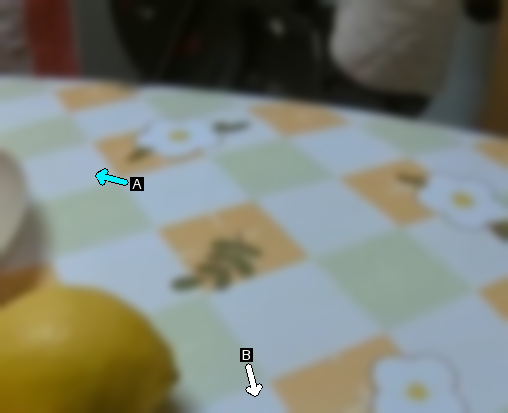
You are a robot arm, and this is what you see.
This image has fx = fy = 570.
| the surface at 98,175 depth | 33.3 cm. |
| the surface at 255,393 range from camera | 20.6 cm. |
